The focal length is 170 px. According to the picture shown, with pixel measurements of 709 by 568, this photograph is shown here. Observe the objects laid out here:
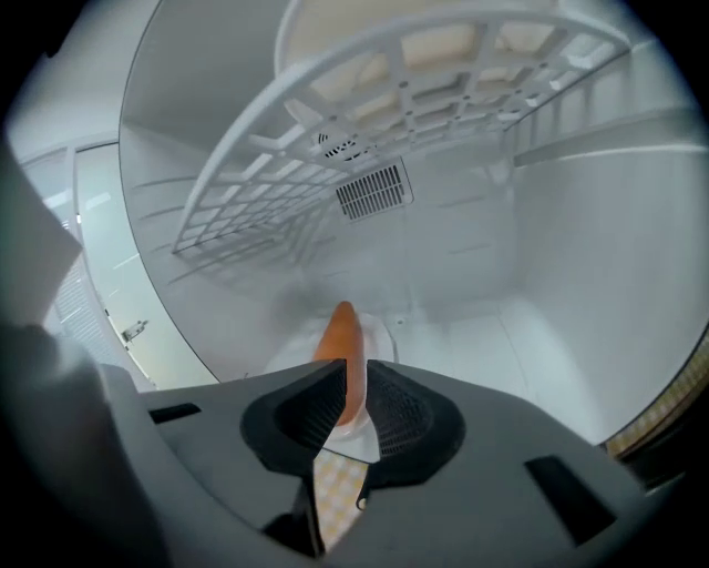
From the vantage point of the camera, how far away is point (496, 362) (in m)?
0.122

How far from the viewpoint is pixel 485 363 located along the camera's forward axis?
12.7cm

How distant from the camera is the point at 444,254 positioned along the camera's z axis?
7.91 inches

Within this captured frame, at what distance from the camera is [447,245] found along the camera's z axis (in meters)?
0.196

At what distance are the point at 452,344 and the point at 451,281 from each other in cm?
8.6

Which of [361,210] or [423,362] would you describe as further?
[361,210]

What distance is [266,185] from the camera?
11.5 centimetres

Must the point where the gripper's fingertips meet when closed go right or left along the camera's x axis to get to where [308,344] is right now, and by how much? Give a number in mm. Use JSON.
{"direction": "left", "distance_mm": 67}

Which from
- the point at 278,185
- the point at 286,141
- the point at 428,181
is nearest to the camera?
the point at 286,141

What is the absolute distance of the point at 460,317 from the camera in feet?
0.620

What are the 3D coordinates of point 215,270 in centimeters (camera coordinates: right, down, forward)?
(-18.1, -1.3, 17.8)

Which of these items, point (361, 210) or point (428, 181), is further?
point (361, 210)

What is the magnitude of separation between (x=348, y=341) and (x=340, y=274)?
12.6 cm

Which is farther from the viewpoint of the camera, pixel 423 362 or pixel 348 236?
pixel 348 236

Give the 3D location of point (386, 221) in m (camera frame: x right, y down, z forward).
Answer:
(0.040, -0.078, 0.213)

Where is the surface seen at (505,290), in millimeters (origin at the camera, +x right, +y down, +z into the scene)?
(190, 13, 170)

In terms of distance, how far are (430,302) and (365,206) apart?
0.163 metres

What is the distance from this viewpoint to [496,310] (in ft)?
0.554

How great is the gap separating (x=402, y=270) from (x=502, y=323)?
0.472ft

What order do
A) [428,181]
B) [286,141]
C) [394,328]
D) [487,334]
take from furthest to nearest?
[394,328] → [428,181] → [487,334] → [286,141]

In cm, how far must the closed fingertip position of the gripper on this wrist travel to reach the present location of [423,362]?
10.0

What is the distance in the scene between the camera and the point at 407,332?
0.671 ft

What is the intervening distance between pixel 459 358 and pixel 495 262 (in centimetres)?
12.8

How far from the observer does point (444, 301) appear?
0.219 m

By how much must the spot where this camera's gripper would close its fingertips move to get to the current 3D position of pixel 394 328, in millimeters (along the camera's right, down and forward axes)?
(60, 13, 111)

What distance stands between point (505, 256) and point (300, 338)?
12.73 inches

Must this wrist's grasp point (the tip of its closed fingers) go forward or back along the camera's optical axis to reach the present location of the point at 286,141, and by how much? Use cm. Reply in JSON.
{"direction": "back", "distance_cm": 3.5}
